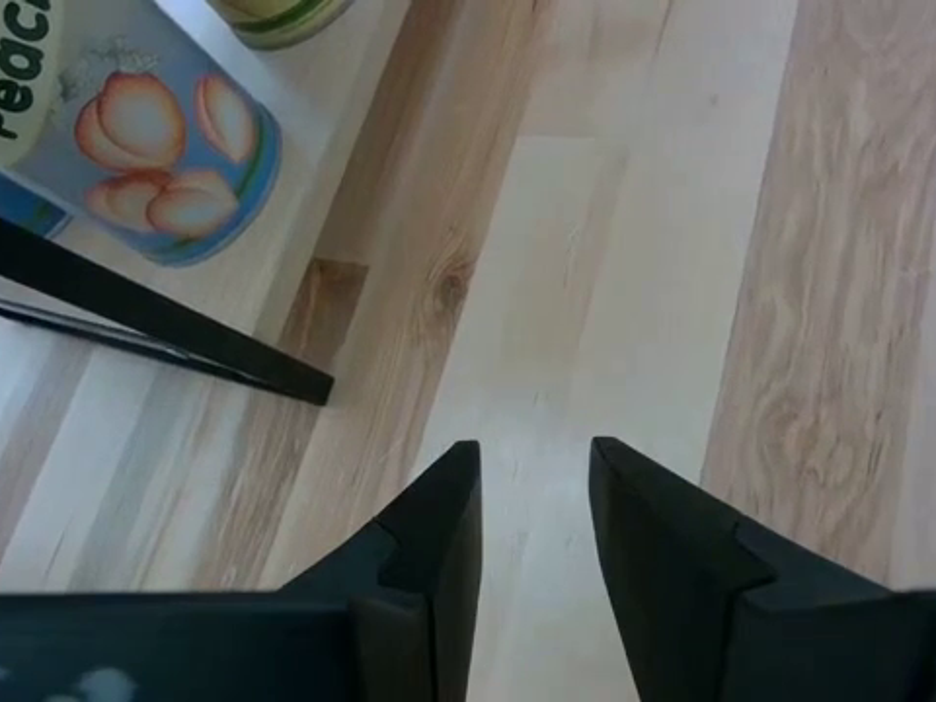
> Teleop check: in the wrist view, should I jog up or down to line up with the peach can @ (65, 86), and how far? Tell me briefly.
You need 7 cm up.
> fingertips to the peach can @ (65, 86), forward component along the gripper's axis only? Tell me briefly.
That'd be 7 cm.
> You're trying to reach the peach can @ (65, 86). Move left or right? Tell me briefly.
That's left.
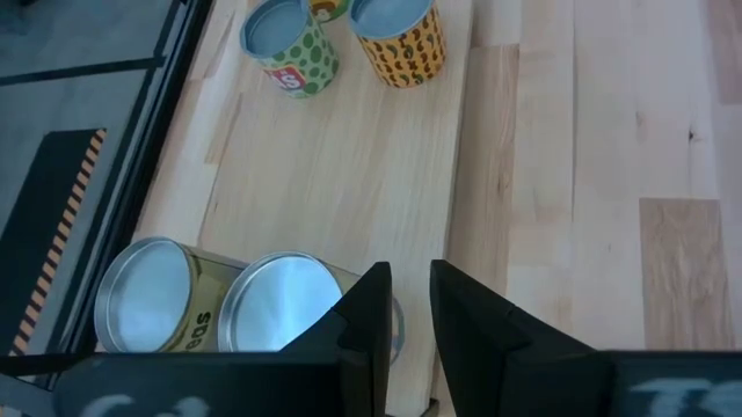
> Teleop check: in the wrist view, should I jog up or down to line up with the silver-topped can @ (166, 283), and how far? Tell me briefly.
You need 5 cm down.
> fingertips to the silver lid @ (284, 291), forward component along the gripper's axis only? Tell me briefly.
That'd be 6 cm.
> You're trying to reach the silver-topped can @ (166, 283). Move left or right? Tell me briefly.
That's left.
